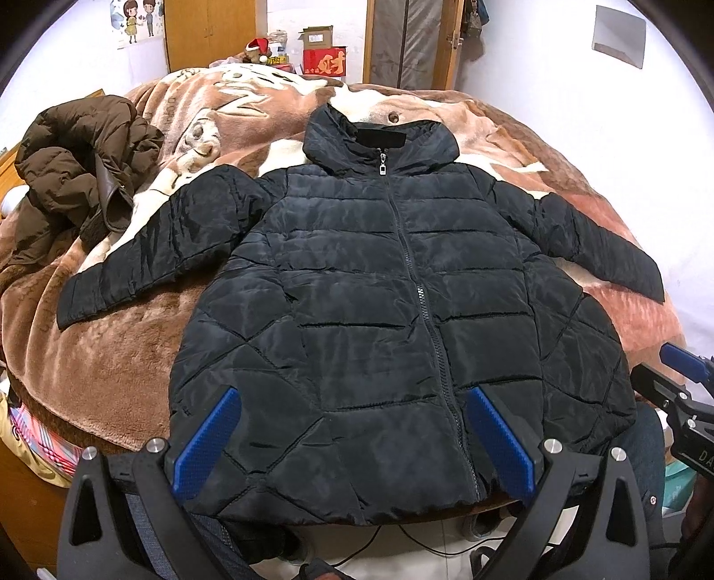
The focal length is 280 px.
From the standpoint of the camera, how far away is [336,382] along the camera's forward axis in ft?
0.779

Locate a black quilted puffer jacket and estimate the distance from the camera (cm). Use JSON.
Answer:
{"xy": [379, 312], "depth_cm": 28.5}

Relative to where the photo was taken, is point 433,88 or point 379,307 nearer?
point 379,307

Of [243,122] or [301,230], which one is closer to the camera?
[301,230]

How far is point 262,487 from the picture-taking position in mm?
156

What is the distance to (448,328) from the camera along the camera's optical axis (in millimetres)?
274

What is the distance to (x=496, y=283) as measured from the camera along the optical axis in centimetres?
31.1

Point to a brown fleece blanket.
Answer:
(111, 357)

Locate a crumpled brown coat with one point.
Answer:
(75,178)

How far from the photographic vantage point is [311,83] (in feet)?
2.349

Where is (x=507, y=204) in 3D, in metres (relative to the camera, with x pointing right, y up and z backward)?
(0.274, 0.181, -0.407)

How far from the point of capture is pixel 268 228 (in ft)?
1.160

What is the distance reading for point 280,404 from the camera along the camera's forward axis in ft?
0.685

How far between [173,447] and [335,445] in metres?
0.157

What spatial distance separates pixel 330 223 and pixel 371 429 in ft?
0.889

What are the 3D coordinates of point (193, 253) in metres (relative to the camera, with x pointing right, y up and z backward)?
(-0.209, 0.070, -0.312)

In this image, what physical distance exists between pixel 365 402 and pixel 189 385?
0.151 metres

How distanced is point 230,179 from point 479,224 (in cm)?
38.9

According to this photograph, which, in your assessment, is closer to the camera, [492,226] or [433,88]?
[492,226]

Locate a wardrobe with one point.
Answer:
(214, 31)

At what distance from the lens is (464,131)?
63.1cm
